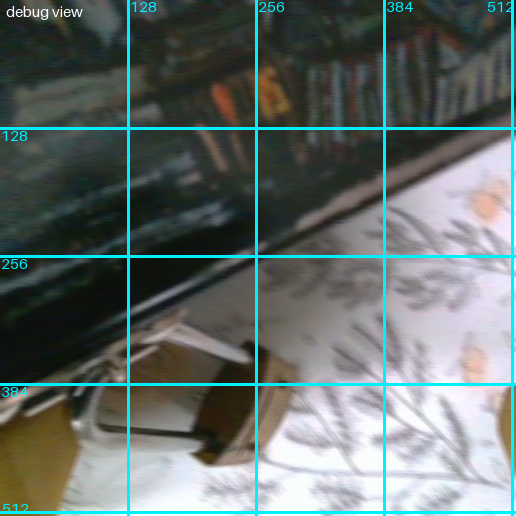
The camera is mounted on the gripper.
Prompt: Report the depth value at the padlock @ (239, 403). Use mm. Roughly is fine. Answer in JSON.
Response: {"value_mm": 113}

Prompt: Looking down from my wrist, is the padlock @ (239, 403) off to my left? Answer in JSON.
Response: {"value": true}

